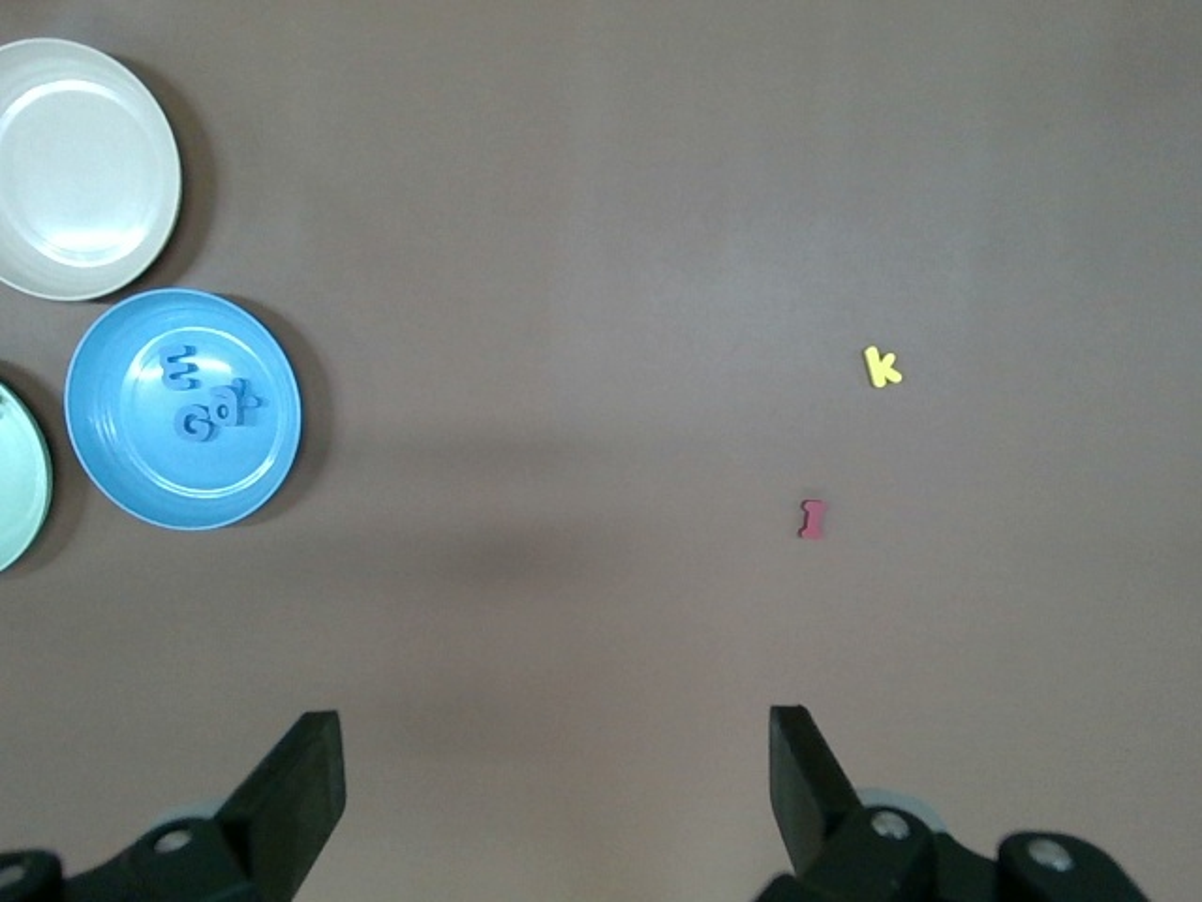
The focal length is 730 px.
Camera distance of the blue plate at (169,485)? Roughly 0.616 meters.
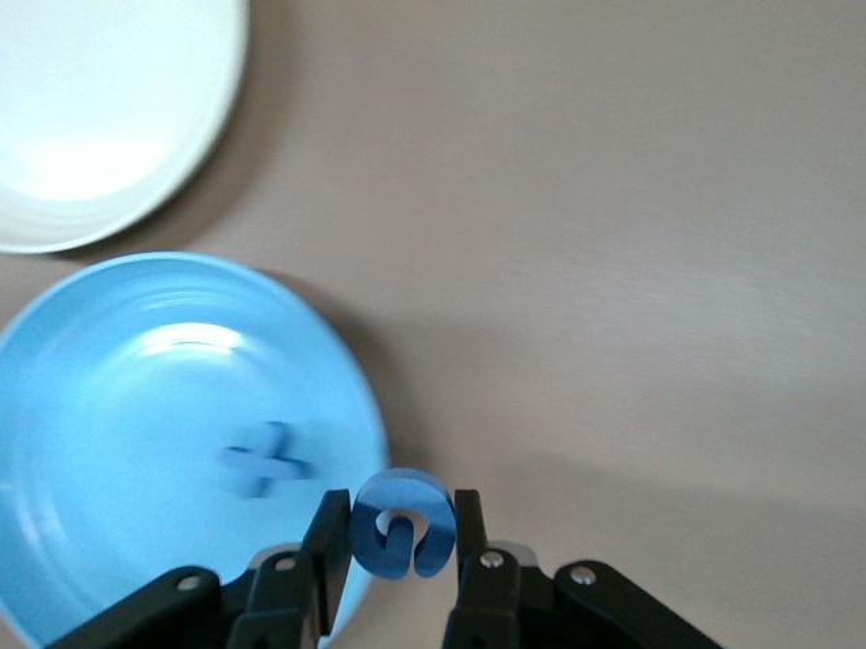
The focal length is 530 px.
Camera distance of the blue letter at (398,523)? Roughly 0.149 meters.
